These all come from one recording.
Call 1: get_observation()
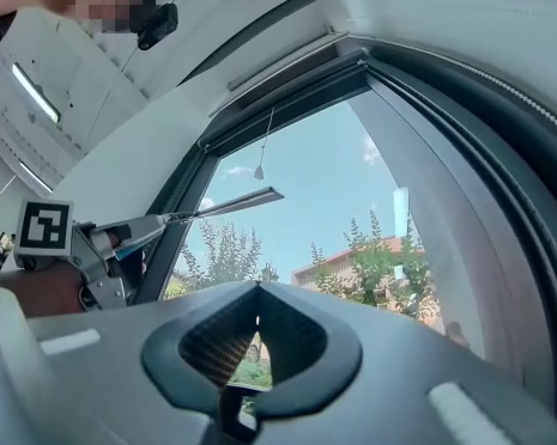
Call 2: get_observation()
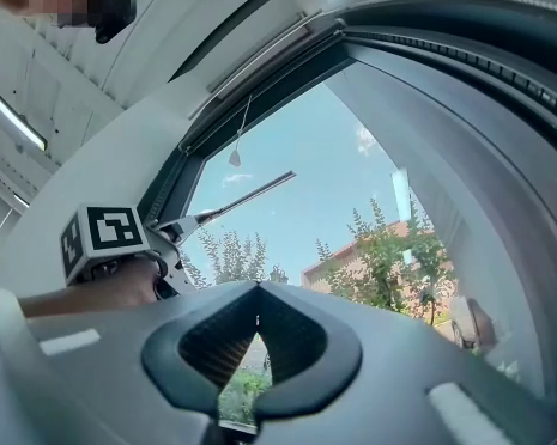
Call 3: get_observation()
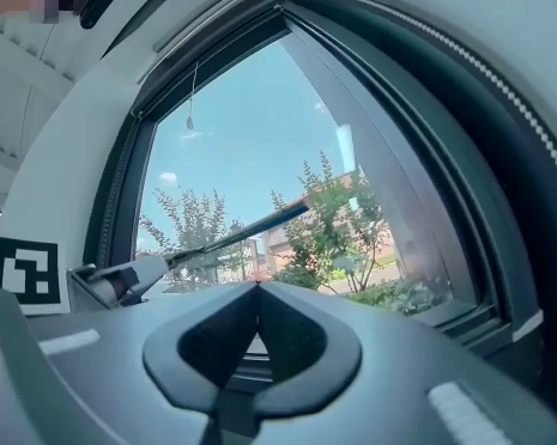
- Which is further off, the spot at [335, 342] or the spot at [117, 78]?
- The spot at [117, 78].
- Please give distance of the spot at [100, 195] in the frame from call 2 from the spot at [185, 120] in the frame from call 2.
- 53.7 cm.
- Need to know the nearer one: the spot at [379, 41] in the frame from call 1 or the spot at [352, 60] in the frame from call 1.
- The spot at [379, 41] in the frame from call 1.
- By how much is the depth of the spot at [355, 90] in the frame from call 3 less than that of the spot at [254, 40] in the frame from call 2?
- 51.6 cm.
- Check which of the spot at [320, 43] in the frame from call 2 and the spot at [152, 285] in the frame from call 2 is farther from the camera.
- The spot at [320, 43] in the frame from call 2.
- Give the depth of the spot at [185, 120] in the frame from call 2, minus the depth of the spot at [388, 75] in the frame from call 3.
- 54.5 cm.
